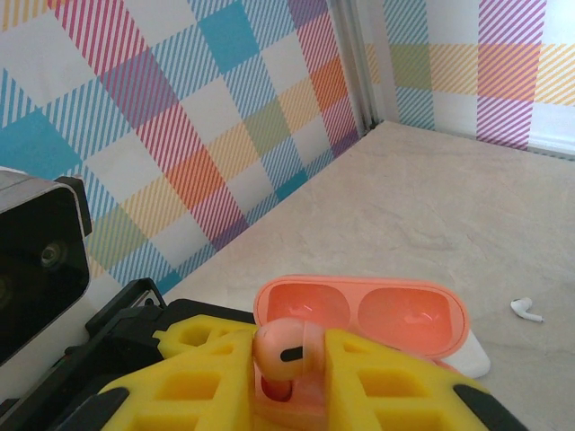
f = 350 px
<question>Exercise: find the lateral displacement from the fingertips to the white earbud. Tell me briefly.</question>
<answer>Roughly 26.5 cm to the right.</answer>
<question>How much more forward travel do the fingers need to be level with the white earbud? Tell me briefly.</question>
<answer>Still 24.4 cm.</answer>
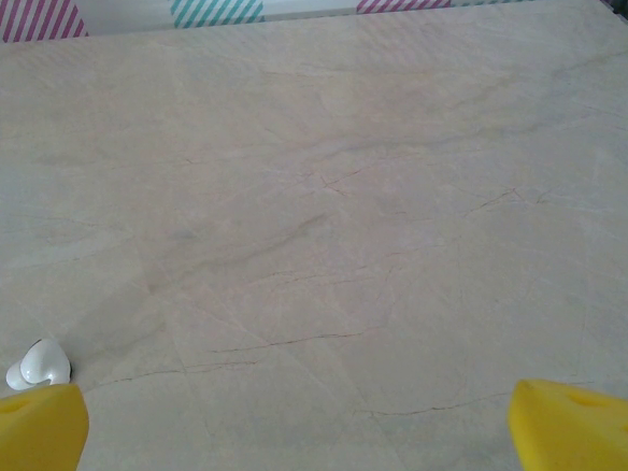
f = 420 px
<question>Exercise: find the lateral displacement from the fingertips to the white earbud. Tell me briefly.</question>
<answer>Roughly 10.0 cm to the left.</answer>
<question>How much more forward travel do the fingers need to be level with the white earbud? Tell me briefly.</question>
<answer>Still 6.2 cm.</answer>
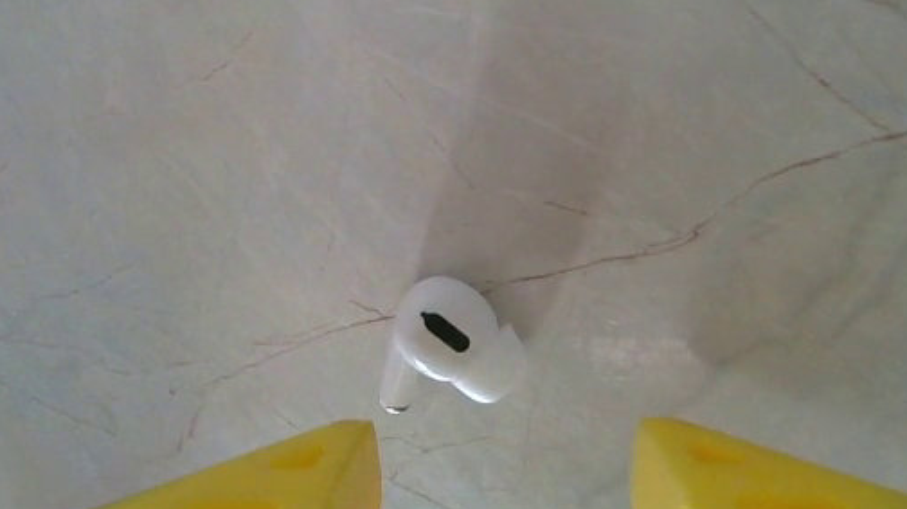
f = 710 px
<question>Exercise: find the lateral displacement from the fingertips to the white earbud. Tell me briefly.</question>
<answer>Roughly 0.8 cm to the left.</answer>
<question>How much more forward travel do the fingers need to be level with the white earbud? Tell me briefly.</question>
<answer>Still 2.4 cm.</answer>
